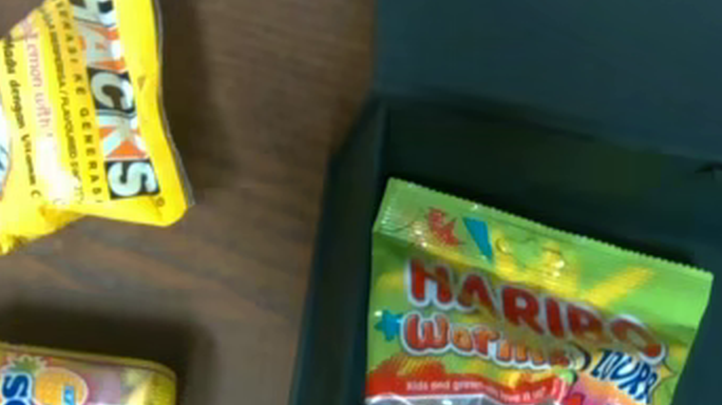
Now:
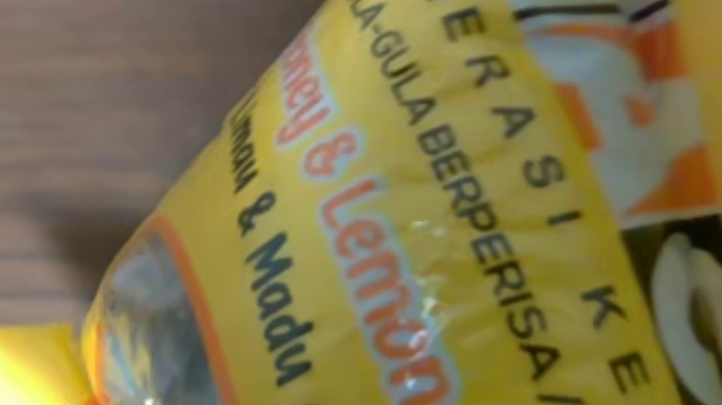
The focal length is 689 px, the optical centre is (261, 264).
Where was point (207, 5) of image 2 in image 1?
out of view
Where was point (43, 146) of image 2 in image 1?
out of view
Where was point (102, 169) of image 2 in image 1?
out of view
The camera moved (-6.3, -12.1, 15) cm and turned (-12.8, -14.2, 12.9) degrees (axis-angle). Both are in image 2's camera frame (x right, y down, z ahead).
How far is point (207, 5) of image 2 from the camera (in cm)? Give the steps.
Match in image 1: out of view, so can't triangulate
Depth by eye ≈ 14.3 cm
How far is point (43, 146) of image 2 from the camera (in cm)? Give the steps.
Match in image 1: out of view, so can't triangulate
Depth by eye ≈ 15.3 cm
